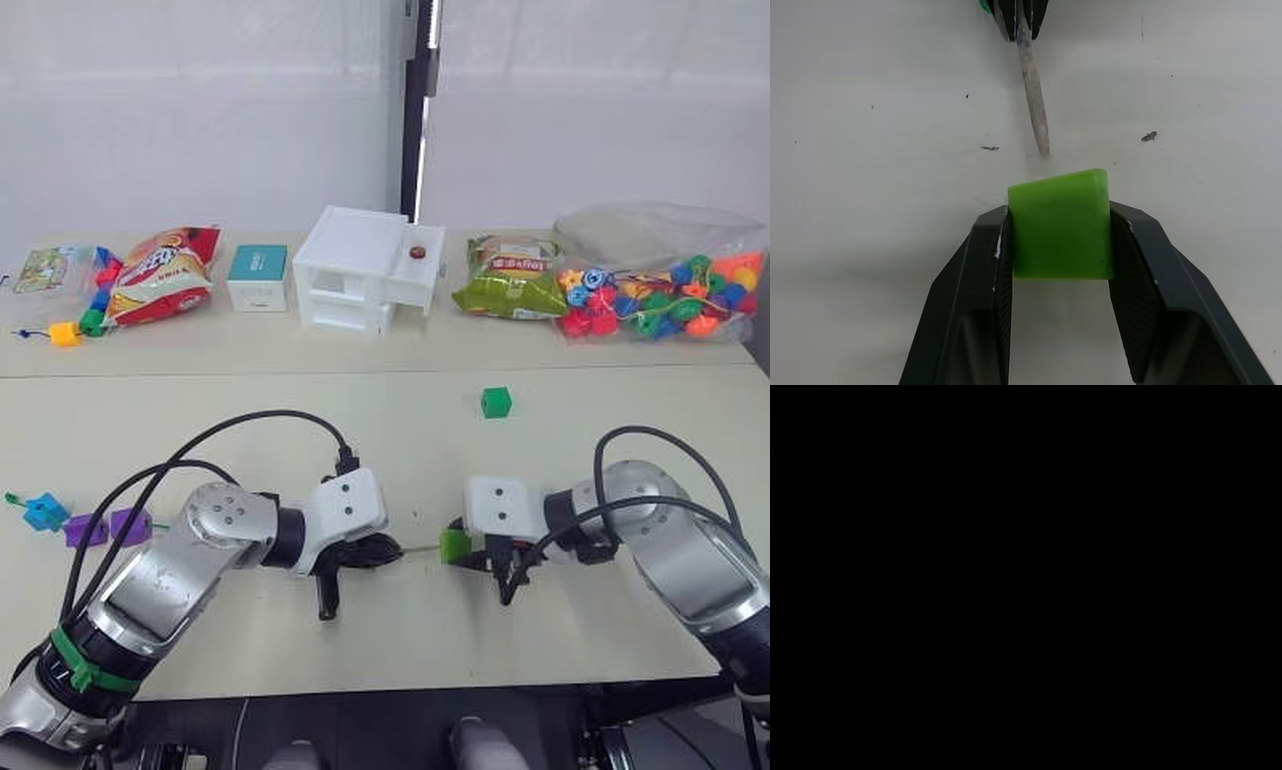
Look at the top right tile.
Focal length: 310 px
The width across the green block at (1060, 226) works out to 2.6 cm.
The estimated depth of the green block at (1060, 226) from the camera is 8.4 cm.
